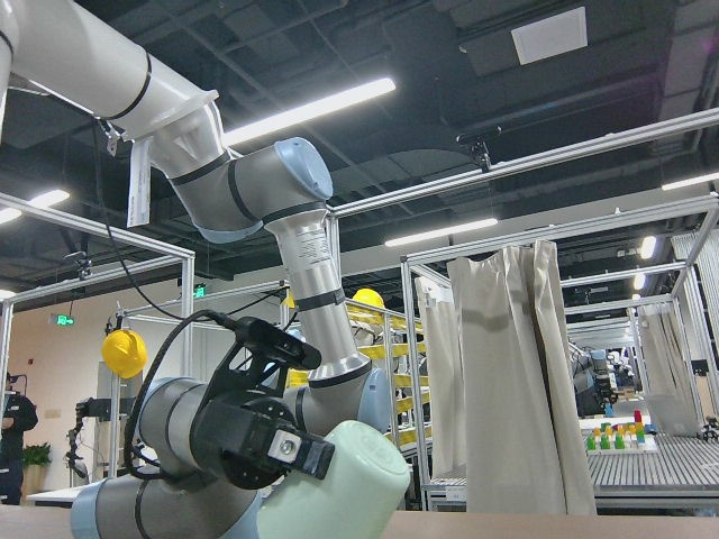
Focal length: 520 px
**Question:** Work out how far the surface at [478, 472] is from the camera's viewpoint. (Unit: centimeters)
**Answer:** 193.1

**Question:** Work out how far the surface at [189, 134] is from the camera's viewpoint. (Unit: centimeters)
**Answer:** 82.6

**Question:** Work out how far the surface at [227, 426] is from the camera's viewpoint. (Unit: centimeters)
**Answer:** 42.4

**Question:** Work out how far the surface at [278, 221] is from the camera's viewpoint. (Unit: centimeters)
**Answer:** 84.2

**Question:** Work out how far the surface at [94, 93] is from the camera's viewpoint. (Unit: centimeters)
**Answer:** 72.0

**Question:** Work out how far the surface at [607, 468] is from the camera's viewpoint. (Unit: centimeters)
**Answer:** 203.0

